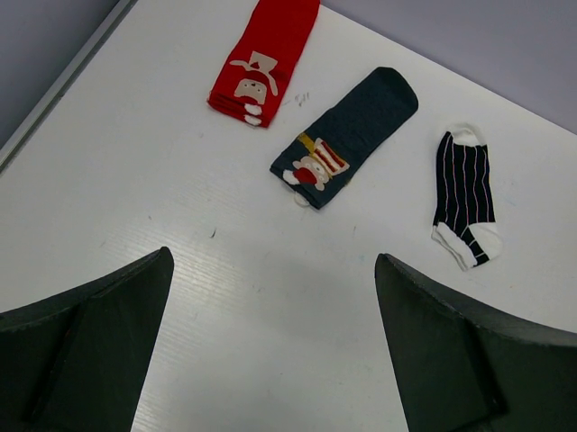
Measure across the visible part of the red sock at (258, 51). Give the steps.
True span ≈ 7.9 cm
Edge pixels: (238, 43), (294, 66)
Apparent span = sqrt((294 - 238)^2 + (66 - 43)^2) = 61 px
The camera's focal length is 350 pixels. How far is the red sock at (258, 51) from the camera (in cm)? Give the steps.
Distance from the camera = focal length * true span / apparent span = 350 * 7.9 / 61 = 45.3 cm
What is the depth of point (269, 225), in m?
0.406
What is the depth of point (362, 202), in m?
0.441
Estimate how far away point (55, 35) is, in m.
0.410
